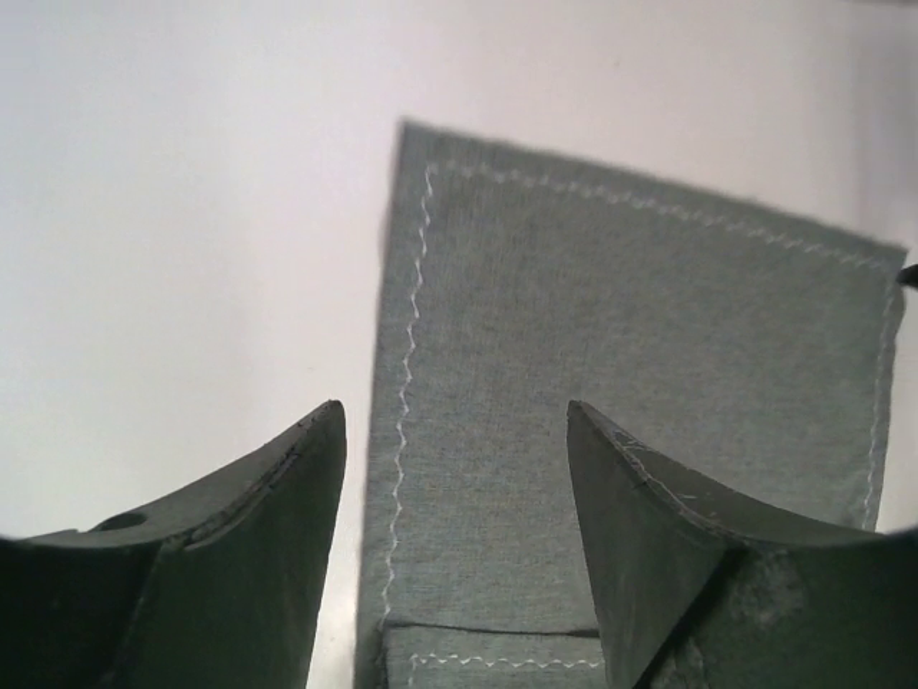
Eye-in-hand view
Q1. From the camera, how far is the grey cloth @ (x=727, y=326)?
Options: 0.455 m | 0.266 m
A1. 0.455 m

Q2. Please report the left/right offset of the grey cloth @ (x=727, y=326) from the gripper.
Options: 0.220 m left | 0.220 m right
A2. 0.220 m right

